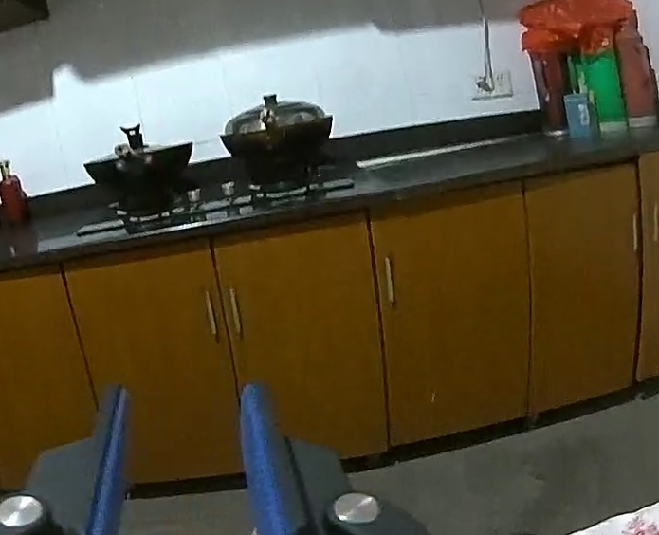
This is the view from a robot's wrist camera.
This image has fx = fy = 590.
(1) At what distance from the camera does the surface at (312,347) appear (cm)? Tell me briefly.
Solution: Approximately 147 cm.
(2) How distant is the surface at (558,233) from the surface at (55,214) (cm)? Tell me briefly.
Solution: 159 cm
(3) Which is closer to the camera if you compare the surface at (72,457) and the surface at (610,236)? Answer in a sentence.
Solution: That's the surface at (72,457).
(4) does the surface at (387,342) sit further than 300 cm away from the lens
Write 1 for yes and 0 for no.
Solution: 0
(5) I want to know how far the surface at (558,233) is from the camera. Report lengths in cm. Tell me briefly.
Solution: 148 cm or so.
(6) Find the depth of the surface at (480,185). Report lengths in cm. Tell me briefly.
Solution: Somewhere near 143 cm.
(7) The surface at (55,214) — depth (cm)? Tell me briefly.
Solution: Maybe 183 cm.
